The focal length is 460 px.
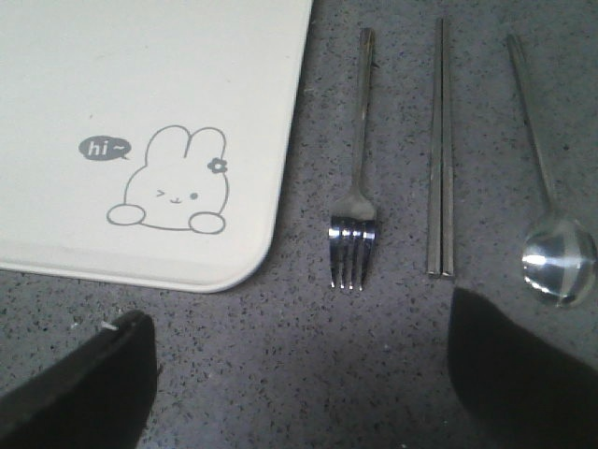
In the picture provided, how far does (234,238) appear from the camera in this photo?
253 millimetres

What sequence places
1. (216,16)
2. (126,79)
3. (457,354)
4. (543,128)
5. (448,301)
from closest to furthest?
(457,354)
(448,301)
(543,128)
(126,79)
(216,16)

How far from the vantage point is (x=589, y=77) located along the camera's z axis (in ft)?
0.966

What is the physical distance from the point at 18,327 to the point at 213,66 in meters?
0.193

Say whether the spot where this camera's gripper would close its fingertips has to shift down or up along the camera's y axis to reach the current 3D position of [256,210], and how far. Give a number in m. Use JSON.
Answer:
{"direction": "up", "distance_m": 0.034}

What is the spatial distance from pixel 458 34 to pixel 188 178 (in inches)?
8.11

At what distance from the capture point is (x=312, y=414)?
214mm

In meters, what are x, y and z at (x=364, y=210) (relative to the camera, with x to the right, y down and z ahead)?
(0.039, -0.002, 0.258)

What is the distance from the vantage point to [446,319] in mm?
231

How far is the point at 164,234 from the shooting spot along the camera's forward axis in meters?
0.256

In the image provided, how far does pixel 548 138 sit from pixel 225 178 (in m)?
0.192

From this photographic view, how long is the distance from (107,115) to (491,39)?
0.845 feet

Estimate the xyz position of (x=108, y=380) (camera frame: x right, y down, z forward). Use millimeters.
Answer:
(-37, 33, 91)

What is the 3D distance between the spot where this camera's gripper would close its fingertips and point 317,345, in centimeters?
11.6

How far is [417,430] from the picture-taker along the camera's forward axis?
0.209 m

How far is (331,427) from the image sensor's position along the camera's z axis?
212 mm

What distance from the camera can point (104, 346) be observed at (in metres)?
0.093

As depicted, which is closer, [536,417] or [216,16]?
[536,417]

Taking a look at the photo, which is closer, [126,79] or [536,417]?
[536,417]

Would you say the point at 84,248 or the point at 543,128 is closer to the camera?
the point at 84,248

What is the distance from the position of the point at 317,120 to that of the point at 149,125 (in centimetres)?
10.5

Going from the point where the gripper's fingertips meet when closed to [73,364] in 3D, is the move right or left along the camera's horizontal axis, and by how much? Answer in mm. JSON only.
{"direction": "left", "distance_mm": 45}

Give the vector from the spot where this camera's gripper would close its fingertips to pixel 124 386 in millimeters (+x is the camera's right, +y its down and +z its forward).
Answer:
(-39, 5, -19)

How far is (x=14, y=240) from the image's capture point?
258 millimetres

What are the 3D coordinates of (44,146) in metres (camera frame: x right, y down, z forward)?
(-0.155, -0.041, 0.285)

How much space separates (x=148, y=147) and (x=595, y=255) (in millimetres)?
257

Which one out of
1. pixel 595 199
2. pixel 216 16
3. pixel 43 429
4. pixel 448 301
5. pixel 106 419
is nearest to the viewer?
pixel 43 429
